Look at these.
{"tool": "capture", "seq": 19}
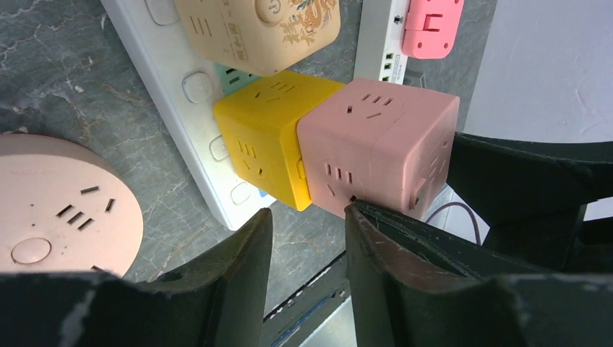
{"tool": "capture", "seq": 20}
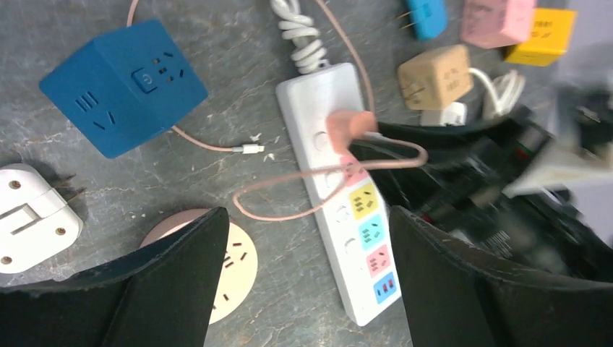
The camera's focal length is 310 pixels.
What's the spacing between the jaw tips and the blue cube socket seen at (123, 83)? The fingertips are 12.5 centimetres from the blue cube socket seen at (123, 83).
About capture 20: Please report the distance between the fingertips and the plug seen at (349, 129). Close to 14.0 centimetres.
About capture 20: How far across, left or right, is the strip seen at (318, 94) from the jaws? 0.9 centimetres to the right, roughly.
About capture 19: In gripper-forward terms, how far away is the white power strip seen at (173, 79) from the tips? Around 6.2 centimetres forward.
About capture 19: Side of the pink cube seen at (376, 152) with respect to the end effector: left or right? Right.
